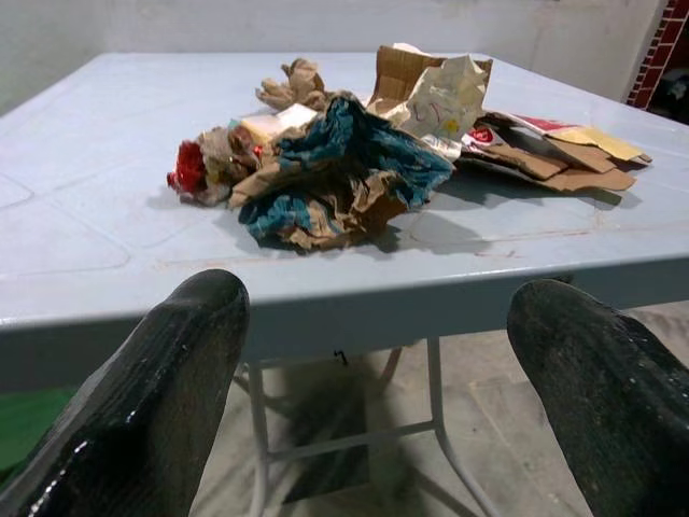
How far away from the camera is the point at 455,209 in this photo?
0.297 m

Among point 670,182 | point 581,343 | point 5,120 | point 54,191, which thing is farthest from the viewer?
point 5,120

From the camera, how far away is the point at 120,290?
20.5cm

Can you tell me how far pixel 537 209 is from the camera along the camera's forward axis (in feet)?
0.996

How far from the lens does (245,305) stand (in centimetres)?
10.2

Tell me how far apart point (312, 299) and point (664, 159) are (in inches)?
15.15

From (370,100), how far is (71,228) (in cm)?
30.3

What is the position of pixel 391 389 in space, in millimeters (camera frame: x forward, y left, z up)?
(1090, -111, -318)

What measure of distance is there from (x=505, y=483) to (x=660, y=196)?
0.774 metres

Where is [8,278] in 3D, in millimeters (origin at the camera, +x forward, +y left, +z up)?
(211, 164, -8)

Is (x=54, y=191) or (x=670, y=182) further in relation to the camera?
(x=670, y=182)

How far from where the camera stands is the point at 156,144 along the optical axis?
384 mm

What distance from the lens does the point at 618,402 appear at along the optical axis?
6.5 centimetres

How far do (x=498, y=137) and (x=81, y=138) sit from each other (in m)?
0.381

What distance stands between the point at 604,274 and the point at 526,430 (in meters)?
0.886

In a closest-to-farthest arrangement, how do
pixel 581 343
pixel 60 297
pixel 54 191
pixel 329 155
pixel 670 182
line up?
pixel 581 343, pixel 60 297, pixel 329 155, pixel 54 191, pixel 670 182

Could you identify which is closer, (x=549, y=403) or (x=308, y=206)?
(x=549, y=403)

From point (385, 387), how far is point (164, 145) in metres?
0.866

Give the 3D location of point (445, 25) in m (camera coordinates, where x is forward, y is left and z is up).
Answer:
(0.915, -0.208, 0.500)

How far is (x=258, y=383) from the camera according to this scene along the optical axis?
2.478ft

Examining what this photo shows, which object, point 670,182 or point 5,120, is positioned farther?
point 5,120

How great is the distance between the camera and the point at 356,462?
93.0 centimetres

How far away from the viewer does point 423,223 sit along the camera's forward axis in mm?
278
